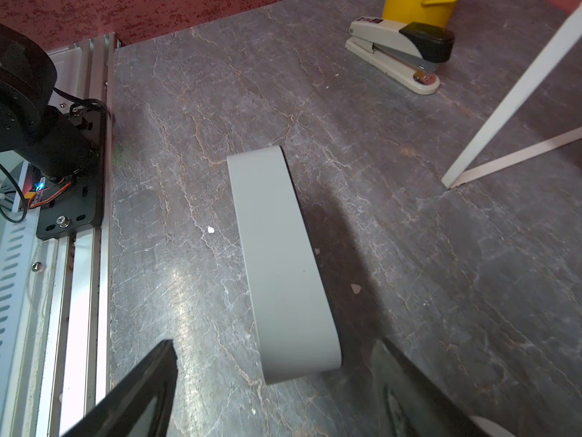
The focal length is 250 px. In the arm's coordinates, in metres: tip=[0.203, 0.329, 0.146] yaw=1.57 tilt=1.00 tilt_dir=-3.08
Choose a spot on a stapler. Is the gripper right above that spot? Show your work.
Stapler: at (404, 49)
Spot straight below the gripper: (278, 358)
Offset right in the image ~ 0.167 m
Offset up in the image ~ 0.332 m
Image right, in the arm's axes = (cos(yaw), sin(yaw)) = (cos(1.57), sin(1.57)) = (0.001, 1.000)
Image up, in the arm's axes = (-sin(yaw), cos(yaw)) = (-1.000, 0.001)
Move = offset right * image right + offset up * image up = 0.167 * (0.001, 1.000) + 0.332 * (-1.000, 0.001) = (-0.332, 0.167) m
New position = tip + move = (0.203, 0.329) + (-0.332, 0.167) = (-0.129, 0.496) m
Distance to move = sqrt((-0.332)**2 + 0.167**2) = 0.372 m
Lined up (within 0.02 m)? 0.372 >= 0.02, so no
